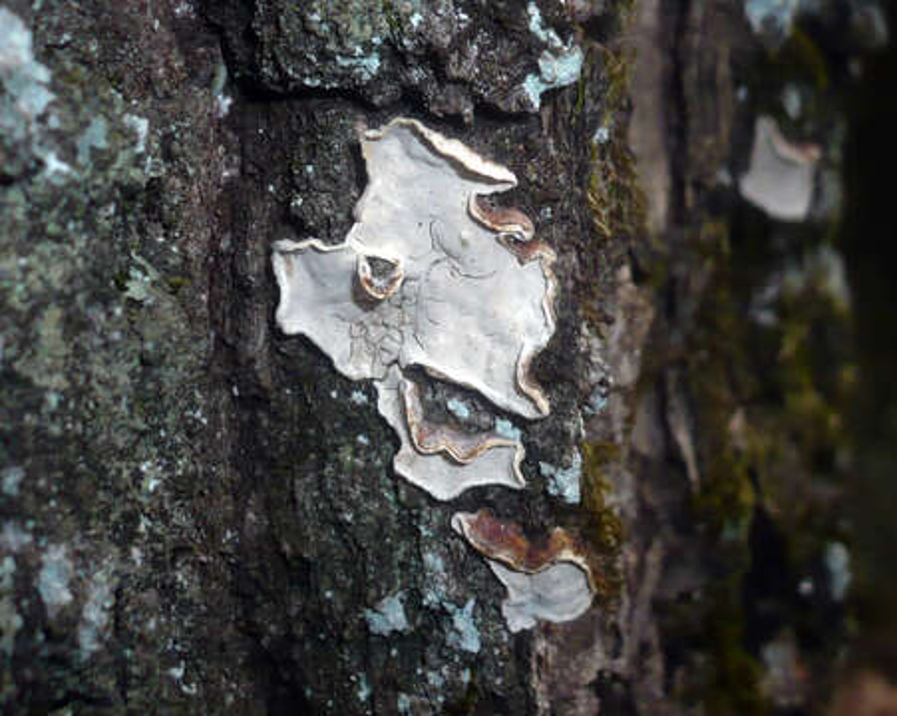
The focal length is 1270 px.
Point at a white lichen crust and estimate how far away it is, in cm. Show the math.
Location: (428, 297)
Edge pixels: (388, 126), (472, 484)
Apparent size = √((472 - 388)² + (484 - 126)²) = 368 px
True size ≈ 6.2 cm
Distance = focal length × true size / apparent size = 1270 × 6.2 / 368 = 21.4 cm
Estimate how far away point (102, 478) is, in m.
0.21
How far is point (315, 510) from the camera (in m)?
0.22
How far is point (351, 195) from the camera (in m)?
0.21
